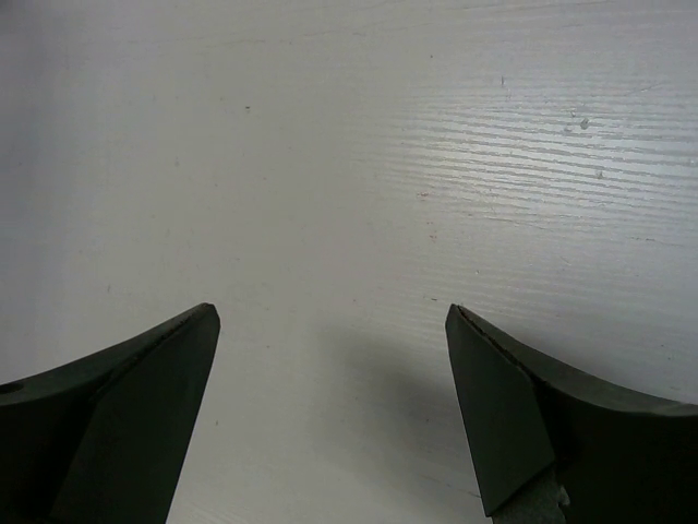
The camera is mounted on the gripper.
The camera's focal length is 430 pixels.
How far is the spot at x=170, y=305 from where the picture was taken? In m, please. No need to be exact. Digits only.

0.30

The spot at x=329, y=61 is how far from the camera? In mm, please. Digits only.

235

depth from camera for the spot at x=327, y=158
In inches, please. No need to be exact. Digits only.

9

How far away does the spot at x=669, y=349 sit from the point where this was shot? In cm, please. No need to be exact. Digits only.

17

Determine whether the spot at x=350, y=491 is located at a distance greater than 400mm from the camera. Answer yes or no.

No.

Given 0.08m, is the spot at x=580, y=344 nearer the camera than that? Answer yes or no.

No.

